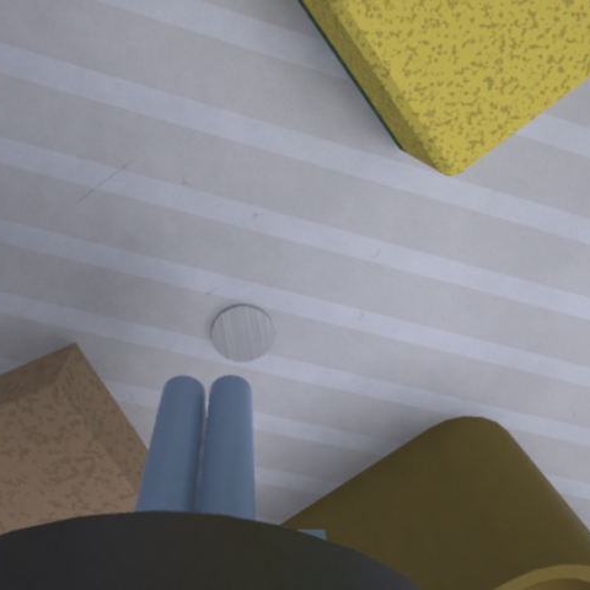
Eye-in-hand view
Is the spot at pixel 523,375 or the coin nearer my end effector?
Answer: The coin.
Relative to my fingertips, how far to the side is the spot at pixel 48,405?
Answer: Left 48 mm.
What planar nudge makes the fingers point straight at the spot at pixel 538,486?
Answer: Right 102 mm; down 40 mm.
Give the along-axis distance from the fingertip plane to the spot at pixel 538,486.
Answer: Around 12 mm.
